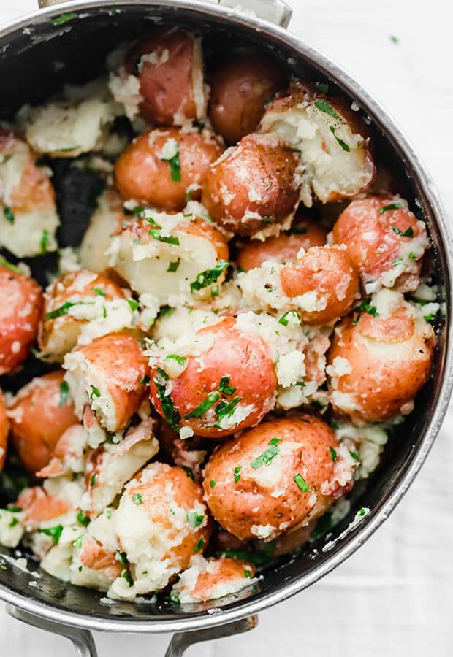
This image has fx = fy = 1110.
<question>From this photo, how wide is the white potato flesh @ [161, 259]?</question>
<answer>3.9 cm</answer>
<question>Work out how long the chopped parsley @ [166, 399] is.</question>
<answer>2.5 cm</answer>
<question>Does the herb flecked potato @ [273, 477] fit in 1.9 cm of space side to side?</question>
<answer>no</answer>
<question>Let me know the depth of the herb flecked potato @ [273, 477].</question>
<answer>41.9 cm</answer>
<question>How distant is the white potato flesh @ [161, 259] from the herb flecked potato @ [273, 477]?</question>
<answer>10.4 cm</answer>
